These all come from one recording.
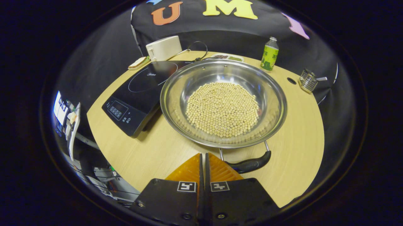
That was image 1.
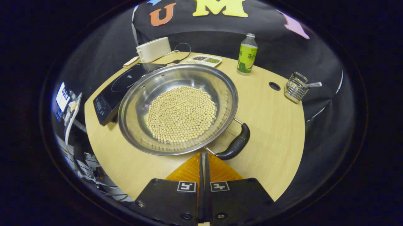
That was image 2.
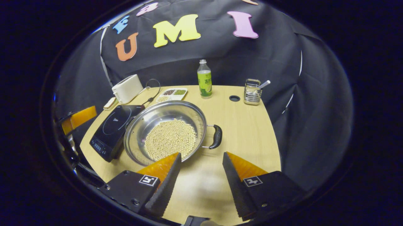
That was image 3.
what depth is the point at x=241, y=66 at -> The point at x=241, y=66 sits about 58.8 centimetres away.
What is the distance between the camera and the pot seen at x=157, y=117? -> Around 37.7 centimetres.
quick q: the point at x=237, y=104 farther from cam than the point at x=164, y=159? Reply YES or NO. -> YES
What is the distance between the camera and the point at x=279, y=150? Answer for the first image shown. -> 17.6 centimetres or so.
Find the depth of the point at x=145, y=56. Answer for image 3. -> Depth: 58.4 centimetres.
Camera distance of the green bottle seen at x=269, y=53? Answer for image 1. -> About 27.4 centimetres.
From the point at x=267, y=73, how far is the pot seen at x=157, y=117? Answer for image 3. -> Close to 77.1 centimetres.
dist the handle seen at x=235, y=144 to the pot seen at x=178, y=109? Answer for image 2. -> I get 16.5 centimetres.
